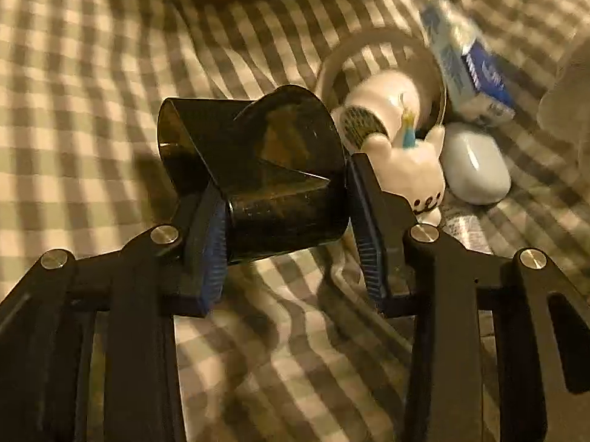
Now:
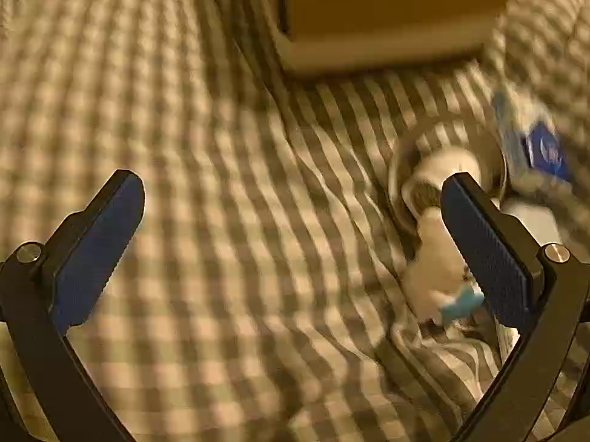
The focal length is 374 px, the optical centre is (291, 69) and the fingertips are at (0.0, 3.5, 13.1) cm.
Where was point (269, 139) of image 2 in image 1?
[179, 61]
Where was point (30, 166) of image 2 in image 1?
out of view
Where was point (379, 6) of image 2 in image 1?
out of view
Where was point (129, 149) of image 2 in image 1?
[24, 75]
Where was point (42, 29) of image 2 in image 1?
out of view
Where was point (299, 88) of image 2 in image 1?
[210, 7]
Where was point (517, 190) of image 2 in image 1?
[460, 114]
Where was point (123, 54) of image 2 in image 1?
out of view
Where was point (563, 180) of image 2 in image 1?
[506, 105]
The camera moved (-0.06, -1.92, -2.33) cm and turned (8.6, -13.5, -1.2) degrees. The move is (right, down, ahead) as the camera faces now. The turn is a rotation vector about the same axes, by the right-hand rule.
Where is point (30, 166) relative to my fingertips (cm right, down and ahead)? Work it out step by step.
Match in image 1: out of view, so can't triangulate
Depth by eye ≈ 13.9 cm
Right of the camera ≈ -12.2 cm
Down from the camera ≈ 4.5 cm
From the fingertips = (right, down, depth) - fingertips = (-12.2, 4.5, 13.9) - (0.0, 3.5, 13.1) = (-12.2, 1.0, 0.8) cm
Would the fingertips close on that exact spot? no
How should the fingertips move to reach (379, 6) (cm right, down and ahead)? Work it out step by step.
Match in image 1: out of view, so can't triangulate
Depth by eye ≈ 23.6 cm
Right of the camera ≈ 5.7 cm
Down from the camera ≈ -4.1 cm
From the fingertips = (right, down, depth) - fingertips = (5.7, -4.1, 23.6) - (0.0, 3.5, 13.1) = (5.7, -7.6, 10.5) cm
Would the fingertips close on that exact spot? no
